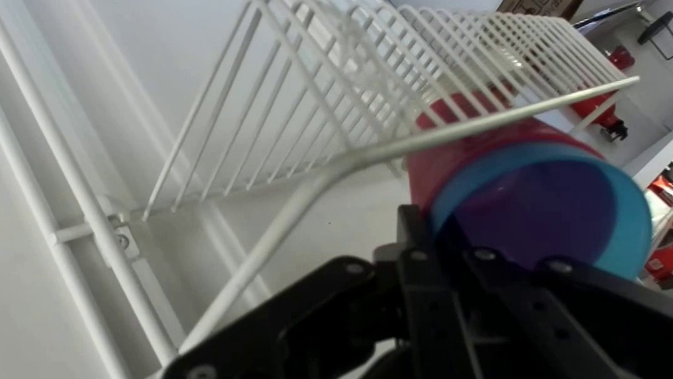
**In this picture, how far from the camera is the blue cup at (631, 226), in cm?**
16.3

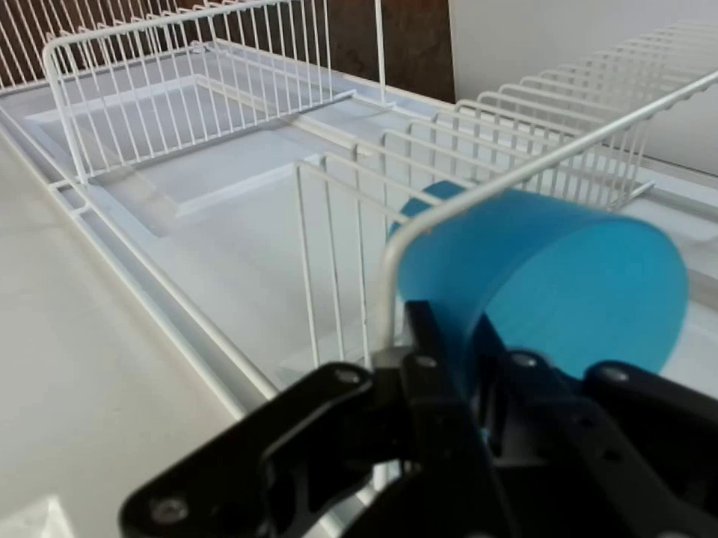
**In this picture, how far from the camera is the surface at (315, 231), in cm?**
37.1

